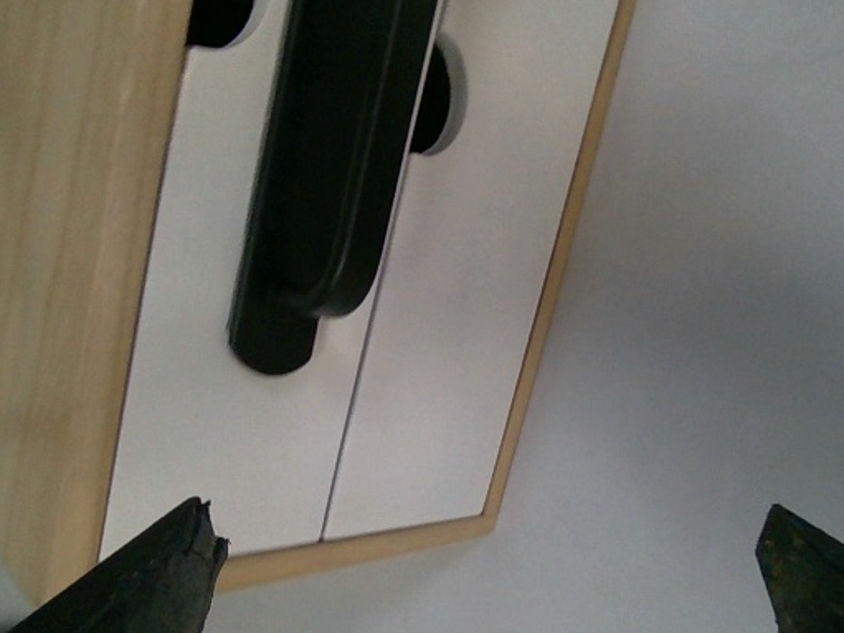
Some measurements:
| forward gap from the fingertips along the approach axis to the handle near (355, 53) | 3.9in. |
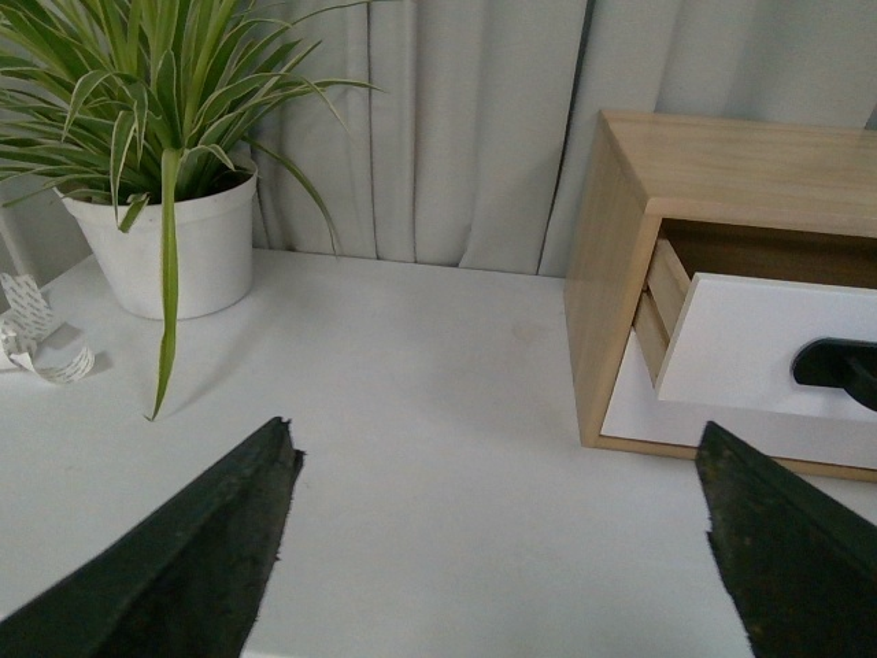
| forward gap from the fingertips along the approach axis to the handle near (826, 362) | 6.0in. |
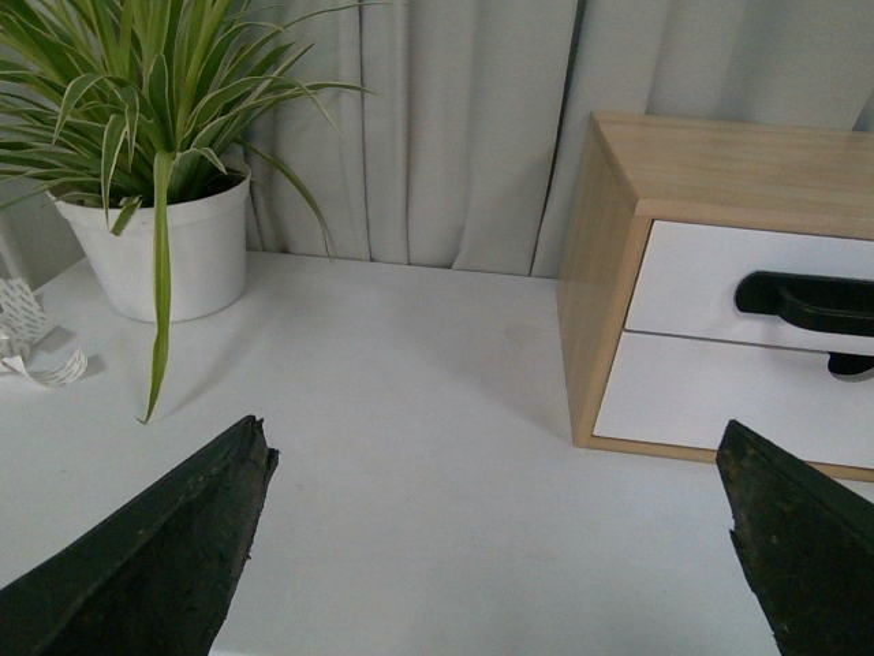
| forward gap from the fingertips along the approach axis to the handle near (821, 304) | 8.1in. |
